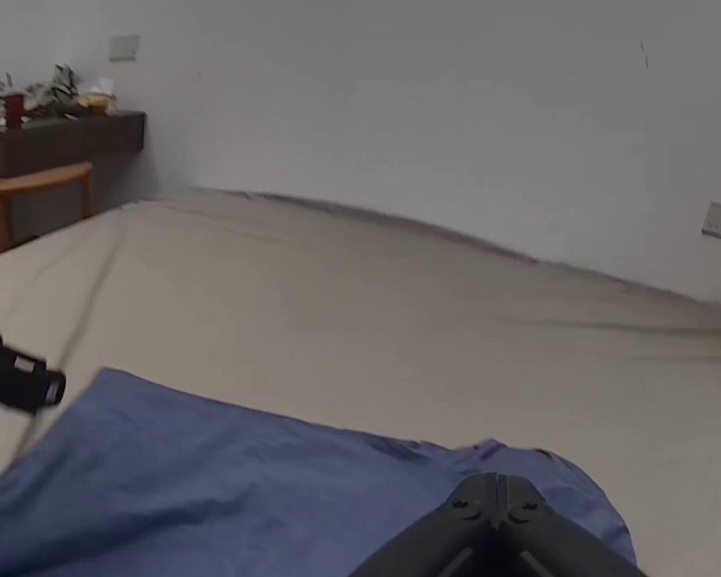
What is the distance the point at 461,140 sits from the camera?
117.6 cm

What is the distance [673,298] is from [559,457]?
0.860 m

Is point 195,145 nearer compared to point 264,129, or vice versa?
point 264,129

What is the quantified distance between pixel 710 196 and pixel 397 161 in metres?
0.925

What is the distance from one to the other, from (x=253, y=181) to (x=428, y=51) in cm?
69.6

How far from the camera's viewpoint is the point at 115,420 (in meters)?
0.487

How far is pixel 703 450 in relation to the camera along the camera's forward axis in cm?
46.7

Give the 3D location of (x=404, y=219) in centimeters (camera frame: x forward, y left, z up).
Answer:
(131.6, -12.6, 20.6)

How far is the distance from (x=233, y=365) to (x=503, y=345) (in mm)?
437

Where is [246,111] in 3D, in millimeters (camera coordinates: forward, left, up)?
(1386, 398, 565)

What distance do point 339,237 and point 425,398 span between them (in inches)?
26.04

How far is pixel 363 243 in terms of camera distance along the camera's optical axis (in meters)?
1.136

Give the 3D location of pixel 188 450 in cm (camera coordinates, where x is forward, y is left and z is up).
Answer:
(46.4, 20.1, -17.4)

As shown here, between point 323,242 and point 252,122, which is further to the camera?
point 252,122

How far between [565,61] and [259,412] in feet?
3.616

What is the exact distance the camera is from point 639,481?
429mm

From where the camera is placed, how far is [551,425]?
0.534m

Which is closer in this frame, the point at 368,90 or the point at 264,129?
the point at 368,90

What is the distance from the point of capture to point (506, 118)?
1111 mm

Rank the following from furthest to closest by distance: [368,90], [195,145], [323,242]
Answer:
[195,145] > [368,90] > [323,242]

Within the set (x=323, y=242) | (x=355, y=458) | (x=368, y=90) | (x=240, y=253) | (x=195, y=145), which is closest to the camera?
(x=355, y=458)

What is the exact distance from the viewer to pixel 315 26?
1211mm

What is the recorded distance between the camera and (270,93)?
133.4 cm
